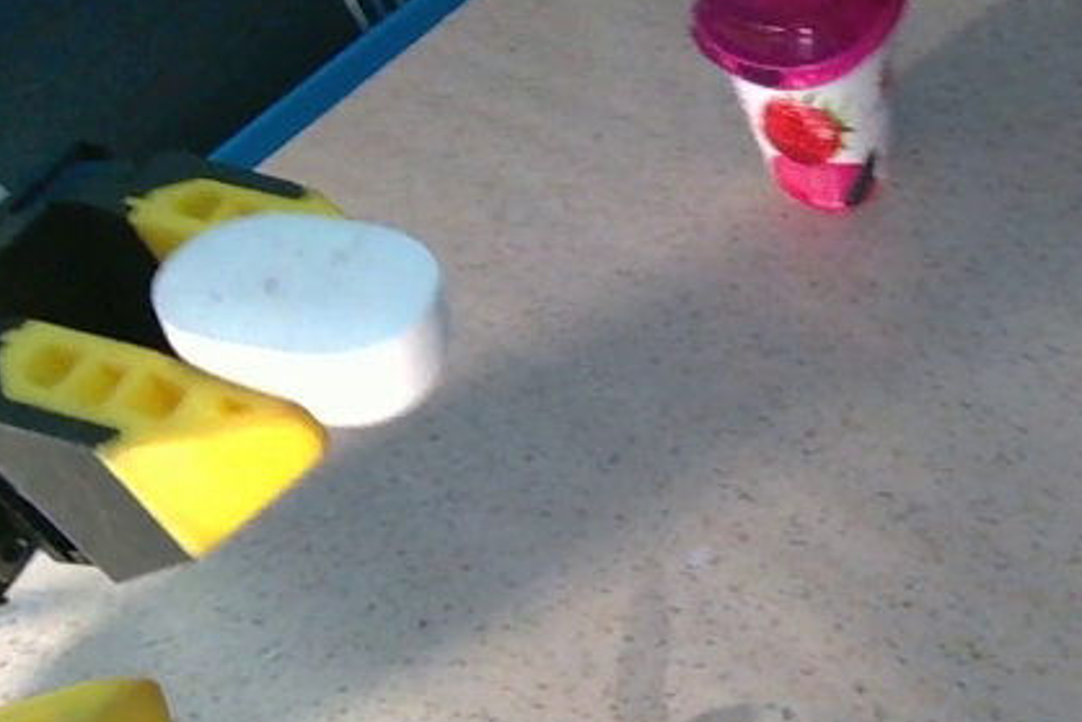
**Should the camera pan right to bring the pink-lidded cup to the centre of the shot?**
yes

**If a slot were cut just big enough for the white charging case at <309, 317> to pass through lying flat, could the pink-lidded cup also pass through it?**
no

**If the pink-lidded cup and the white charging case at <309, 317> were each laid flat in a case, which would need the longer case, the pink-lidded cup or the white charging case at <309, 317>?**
the pink-lidded cup

